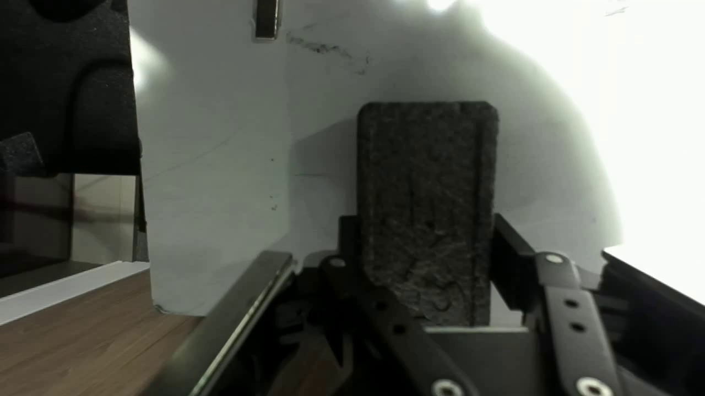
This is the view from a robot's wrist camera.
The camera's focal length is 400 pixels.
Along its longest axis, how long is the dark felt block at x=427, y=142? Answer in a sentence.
The estimated length of the dark felt block at x=427, y=142 is 0.081 m.
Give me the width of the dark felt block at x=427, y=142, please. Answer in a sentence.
A gripper closing on the dark felt block at x=427, y=142 needs an opening of about 0.049 m.
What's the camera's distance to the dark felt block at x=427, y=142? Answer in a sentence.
Relative to the camera, the dark felt block at x=427, y=142 sits at a depth of 0.149 m.
